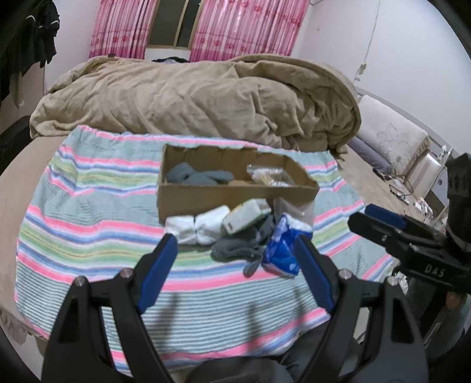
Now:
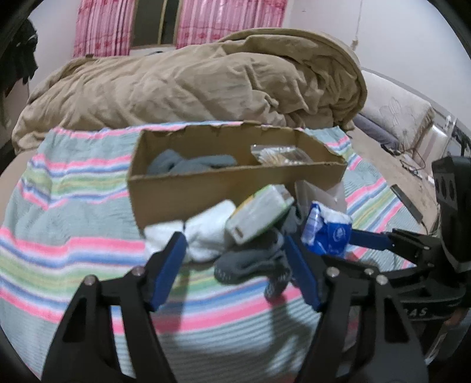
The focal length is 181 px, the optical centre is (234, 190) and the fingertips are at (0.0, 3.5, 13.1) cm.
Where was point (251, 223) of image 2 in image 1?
[238, 221]
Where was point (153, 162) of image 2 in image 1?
[171, 171]
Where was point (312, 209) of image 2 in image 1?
[281, 217]
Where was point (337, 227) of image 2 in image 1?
[298, 233]
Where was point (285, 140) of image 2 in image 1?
[275, 163]
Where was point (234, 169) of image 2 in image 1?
[232, 186]
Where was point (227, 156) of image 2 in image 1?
[227, 172]
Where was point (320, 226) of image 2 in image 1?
[285, 230]
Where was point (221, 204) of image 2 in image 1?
[220, 207]
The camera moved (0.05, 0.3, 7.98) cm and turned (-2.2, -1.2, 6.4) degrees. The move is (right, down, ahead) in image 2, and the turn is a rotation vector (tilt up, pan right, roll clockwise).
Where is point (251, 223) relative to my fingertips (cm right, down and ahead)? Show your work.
In image 1: (238, 221)
Lens distortion: small
Corrected for the turn = (238, 221) rotated by (2.2, 1.2, -6.4) degrees = (245, 213)
Shift in y = 213 - 223 = -10 px
Pixels from centre = 213 - 190 = 23 px
Depth = (focal length * move down - pixels from centre * move ahead) / shift = (181 * 0.3 - 23 * 7.98) / (-10) = (54.3 - 183.54) / (-10) = -129.24 / (-10) = 12.9 cm
Right of the camera = (x - centre x) * depth / focal length = (251 - 234) * 12.9 / 181 = 1.2 cm
Down from the camera = (y - centre y) * depth / focal length = (223 - 190) * 12.9 / 181 = 2.4 cm
Offset = (right, down, depth) - fingertips = (1.2, 2.4, 12.9) - (0.0, 3.5, 13.1) = (1.2, -1.1, -0.2) cm
Would the fingertips close on that exact spot? maybe
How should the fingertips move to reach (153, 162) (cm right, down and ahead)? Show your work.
In image 1: (171, 171)
Lens distortion: too large to triangulate
Depth by eye ≈ 21.3 cm
Right of the camera ≈ -10.3 cm
Down from the camera ≈ -3.6 cm
Offset = (right, down, depth) - fingertips = (-10.3, -3.6, 21.3) - (0.0, 3.5, 13.1) = (-10.3, -7.1, 8.2) cm
Would the fingertips close on that exact spot? no
